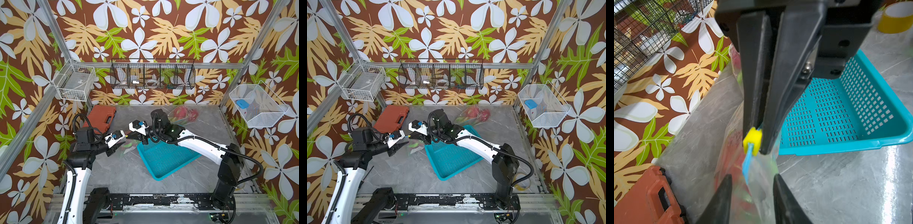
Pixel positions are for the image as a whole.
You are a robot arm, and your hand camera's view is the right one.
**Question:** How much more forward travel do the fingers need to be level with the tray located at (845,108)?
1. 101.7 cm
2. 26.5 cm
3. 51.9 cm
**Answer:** 2

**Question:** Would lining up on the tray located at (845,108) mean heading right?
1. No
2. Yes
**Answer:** 2

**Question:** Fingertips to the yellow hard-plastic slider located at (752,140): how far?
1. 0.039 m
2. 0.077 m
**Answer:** 1

